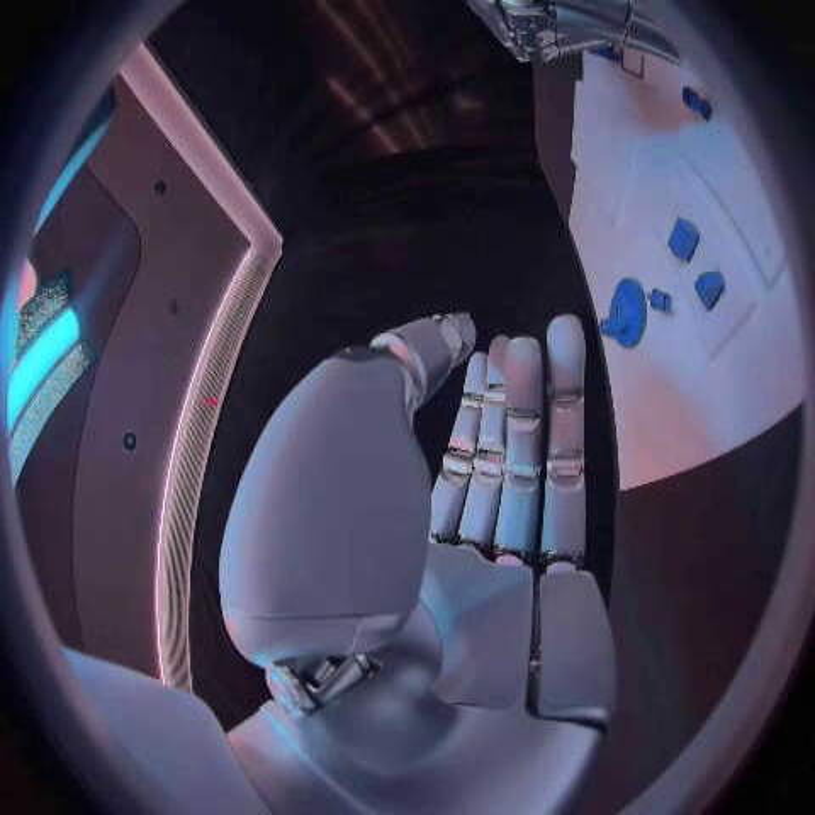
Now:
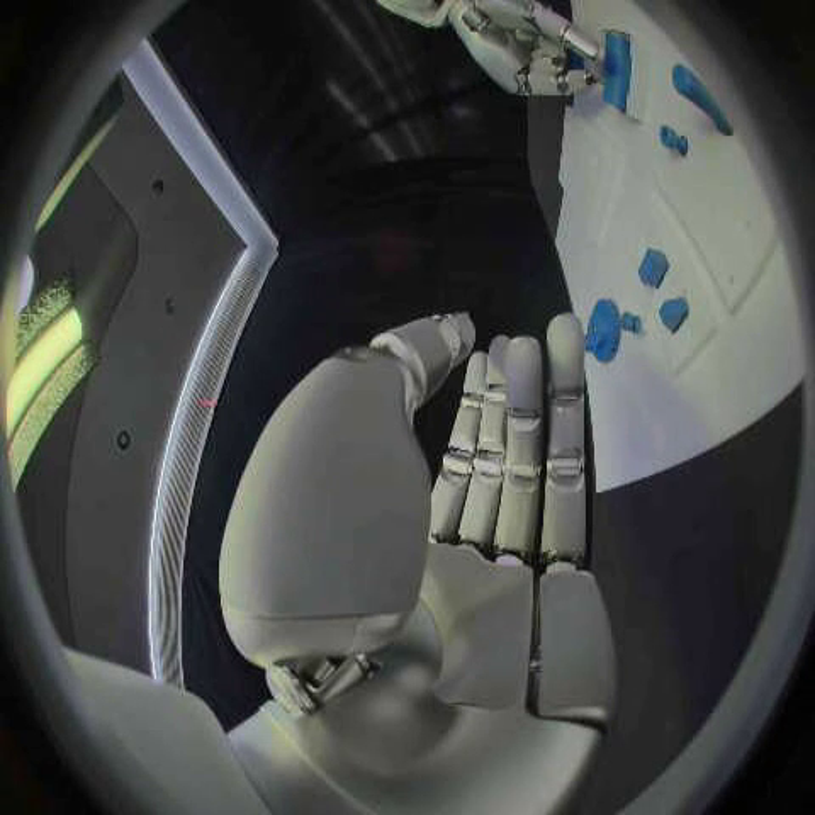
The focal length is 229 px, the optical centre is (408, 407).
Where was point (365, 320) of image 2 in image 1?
[368, 318]
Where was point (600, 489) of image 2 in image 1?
[624, 487]
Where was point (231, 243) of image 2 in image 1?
[234, 242]
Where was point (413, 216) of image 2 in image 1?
[417, 208]
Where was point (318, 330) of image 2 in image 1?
[322, 326]
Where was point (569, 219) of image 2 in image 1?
[583, 198]
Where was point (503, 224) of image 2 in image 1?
[510, 214]
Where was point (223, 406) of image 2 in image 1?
[229, 406]
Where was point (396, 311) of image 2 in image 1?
[402, 305]
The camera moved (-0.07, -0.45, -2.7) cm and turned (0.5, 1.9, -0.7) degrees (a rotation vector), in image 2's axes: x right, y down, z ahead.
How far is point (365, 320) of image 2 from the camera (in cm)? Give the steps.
Match in image 1: (368, 318)
Lens distortion: too large to triangulate
Depth ≈ 92.4 cm
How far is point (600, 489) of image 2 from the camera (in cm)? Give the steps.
Match in image 1: (624, 487)
Lens distortion: too large to triangulate
Depth ≈ 22.1 cm
